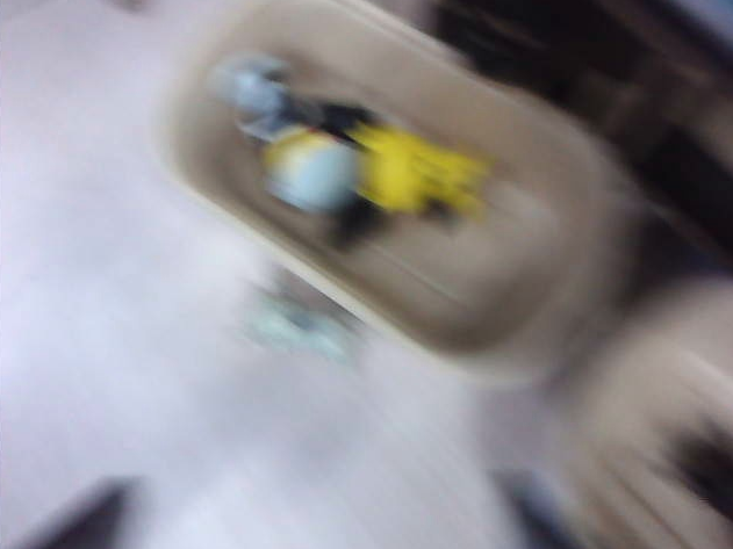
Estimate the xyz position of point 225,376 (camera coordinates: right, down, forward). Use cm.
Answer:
(-6.4, 4.7, 24.3)

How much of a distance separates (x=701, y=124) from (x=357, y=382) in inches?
6.33

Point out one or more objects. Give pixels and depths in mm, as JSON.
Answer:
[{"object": "yellow doll", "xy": [417, 174], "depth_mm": 226}, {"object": "dark doll", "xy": [342, 118], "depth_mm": 234}, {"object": "pale blue doll", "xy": [311, 170], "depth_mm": 227}]

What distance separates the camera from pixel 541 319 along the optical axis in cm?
22.5

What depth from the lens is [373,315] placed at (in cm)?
21.5

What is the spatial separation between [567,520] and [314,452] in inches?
4.23

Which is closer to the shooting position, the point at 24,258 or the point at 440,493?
the point at 440,493

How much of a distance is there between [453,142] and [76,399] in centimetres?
21.2

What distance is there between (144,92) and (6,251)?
4.22 inches

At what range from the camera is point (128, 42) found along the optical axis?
289 millimetres

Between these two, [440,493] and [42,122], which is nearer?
[440,493]

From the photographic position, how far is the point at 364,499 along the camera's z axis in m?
0.224

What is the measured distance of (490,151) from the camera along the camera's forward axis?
0.764 ft

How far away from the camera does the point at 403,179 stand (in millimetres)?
226

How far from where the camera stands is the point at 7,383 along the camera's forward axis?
254mm

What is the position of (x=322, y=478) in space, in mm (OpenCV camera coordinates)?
(-19, 88, 228)

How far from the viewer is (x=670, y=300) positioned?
0.227 metres

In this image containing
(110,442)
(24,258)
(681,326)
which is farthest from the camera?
(24,258)
